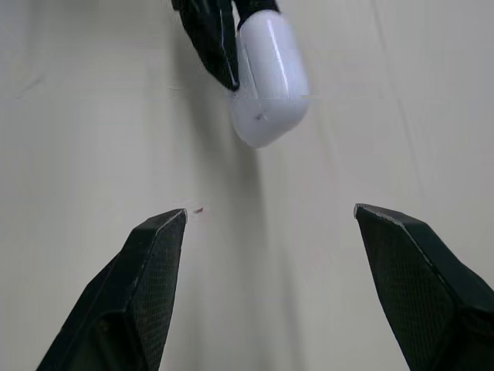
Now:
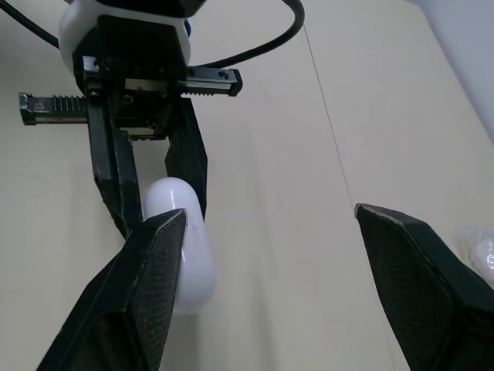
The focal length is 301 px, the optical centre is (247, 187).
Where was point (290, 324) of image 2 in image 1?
[347, 226]
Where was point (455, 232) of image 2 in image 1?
out of view
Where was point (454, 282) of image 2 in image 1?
on the gripper
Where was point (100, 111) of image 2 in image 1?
moved
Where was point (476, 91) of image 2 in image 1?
out of view
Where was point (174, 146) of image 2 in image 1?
moved
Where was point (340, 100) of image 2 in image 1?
[406, 12]
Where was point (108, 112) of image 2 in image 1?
moved
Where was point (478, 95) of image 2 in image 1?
out of view
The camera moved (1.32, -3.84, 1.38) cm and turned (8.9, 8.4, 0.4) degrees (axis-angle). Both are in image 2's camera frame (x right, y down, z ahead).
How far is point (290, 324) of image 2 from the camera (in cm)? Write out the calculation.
Match in image 1: (347, 226)
Lens distortion: small
With the camera's turn undone = (347, 226) rotated by (-8.9, -8.4, -0.4) degrees = (303, 272)
Parallax in y = 272 - 324 = -52 px
Pixels from centre = 272 - 187 = 85 px
Depth = (focal length × move down - pixels from centre × move ahead) / parallax = (301 × (-3.84) - 85 × 1.38) / (-52) = (-1155.84 - 117.3) / (-52) = -1273.14 / (-52) = 24.5 cm
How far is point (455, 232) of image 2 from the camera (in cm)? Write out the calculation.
Match in image 1: out of view, so can't triangulate
Depth by eye ≈ 37.9 cm
